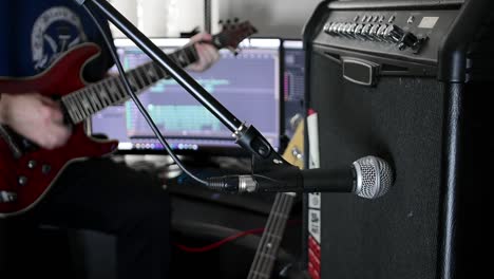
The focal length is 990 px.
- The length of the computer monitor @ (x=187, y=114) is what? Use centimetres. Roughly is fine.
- 50 centimetres.
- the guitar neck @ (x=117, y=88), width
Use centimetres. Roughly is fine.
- 6 centimetres.
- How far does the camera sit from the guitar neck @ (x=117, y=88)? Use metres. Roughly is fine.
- 2.36 metres.
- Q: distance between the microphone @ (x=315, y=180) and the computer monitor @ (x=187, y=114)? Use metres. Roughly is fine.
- 1.24 metres.
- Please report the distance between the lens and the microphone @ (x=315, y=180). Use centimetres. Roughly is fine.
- 134 centimetres.
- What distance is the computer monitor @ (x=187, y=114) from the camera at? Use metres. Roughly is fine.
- 2.55 metres.
